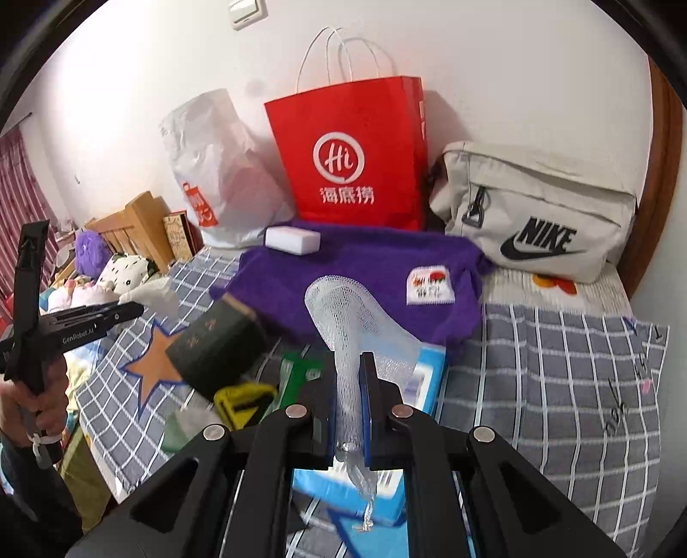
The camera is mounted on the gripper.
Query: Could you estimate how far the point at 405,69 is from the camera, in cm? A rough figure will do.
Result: The depth is 32 centimetres.
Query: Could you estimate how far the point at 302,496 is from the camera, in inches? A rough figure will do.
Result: That's 8 inches.
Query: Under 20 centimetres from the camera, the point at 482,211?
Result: no
